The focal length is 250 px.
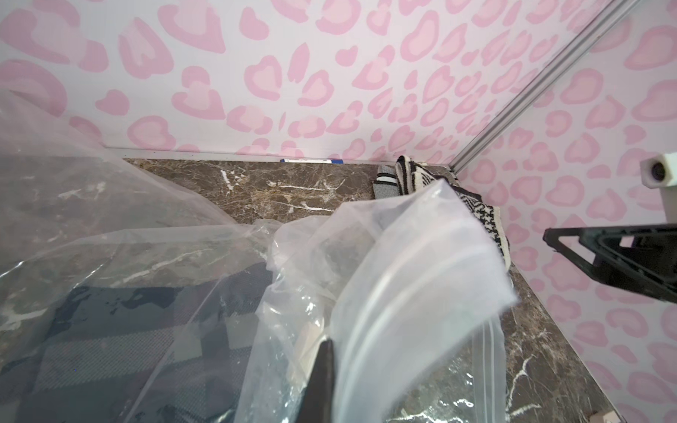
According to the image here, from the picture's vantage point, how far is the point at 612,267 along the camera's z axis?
0.298m

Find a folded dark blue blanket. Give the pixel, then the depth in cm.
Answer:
[101,338], 22.8 cm

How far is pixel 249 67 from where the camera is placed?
0.352 m

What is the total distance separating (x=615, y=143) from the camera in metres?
0.549

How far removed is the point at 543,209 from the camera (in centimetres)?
65.8

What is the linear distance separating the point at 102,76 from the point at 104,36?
1.80 inches

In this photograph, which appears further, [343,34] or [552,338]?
[552,338]

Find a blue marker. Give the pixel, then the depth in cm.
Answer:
(309, 160), 50.5 cm

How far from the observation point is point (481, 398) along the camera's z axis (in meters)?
0.374

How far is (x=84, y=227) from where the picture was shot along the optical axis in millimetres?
277

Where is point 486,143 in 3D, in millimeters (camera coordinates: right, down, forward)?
(434, -188, 742)

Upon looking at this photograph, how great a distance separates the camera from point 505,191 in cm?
72.8

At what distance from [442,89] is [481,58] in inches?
3.35

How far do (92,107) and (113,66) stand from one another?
6.3cm

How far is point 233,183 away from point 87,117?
190 millimetres

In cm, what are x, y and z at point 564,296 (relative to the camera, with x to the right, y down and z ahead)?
(56.7, 19.9, 63.6)

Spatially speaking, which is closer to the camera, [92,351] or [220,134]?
[92,351]

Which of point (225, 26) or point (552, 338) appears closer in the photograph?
point (225, 26)

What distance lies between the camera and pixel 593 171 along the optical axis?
1.900 ft
